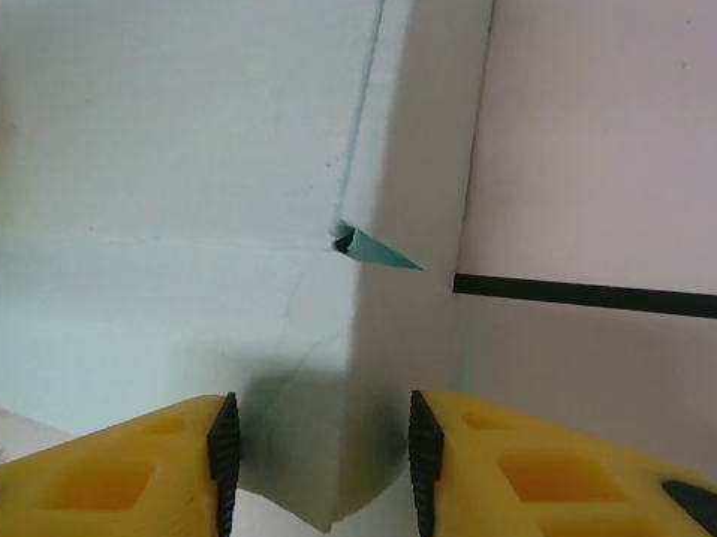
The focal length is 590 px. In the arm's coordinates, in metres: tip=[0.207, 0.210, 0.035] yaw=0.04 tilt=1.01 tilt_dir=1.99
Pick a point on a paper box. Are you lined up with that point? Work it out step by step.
Paper box: pixel (214, 84)
Where the gripper would land if lowered vertically: (325, 424)
Gap right in the picture ≈ -0.015 m
Gap up in the picture ≈ 0.062 m
Picture right, in the arm's axes = (cos(yaw), sin(yaw)) = (cos(0.04), sin(0.04)) = (0.999, 0.040)
Picture up, in the arm's axes = (-sin(yaw), cos(yaw)) = (-0.040, 0.999)
Move = gap right * picture right + gap up * picture up = -0.015 * (0.999, 0.040) + 0.062 * (-0.040, 0.999) = (-0.017, 0.061) m
Target = tip + move = (0.207, 0.210) + (-0.017, 0.061) = (0.190, 0.271) m
Length of the move = sqrt((-0.017)^2 + 0.061^2) = 0.063 m
Lined up (within 0.02 m)? 0.063 >= 0.02, so no
